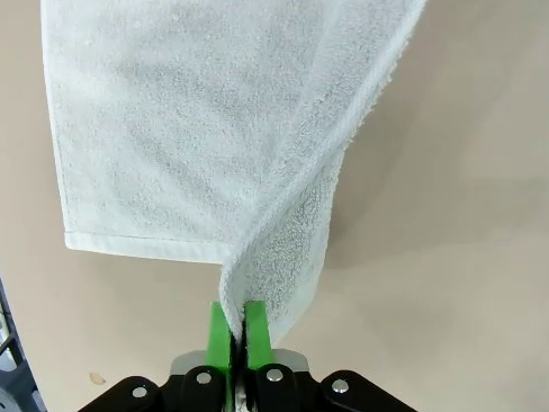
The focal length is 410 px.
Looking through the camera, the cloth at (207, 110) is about 10.1 inches away.
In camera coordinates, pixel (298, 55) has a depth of 9.3 inches.
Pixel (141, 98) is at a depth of 10.2 inches.
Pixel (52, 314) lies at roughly 13.5 inches from the camera.
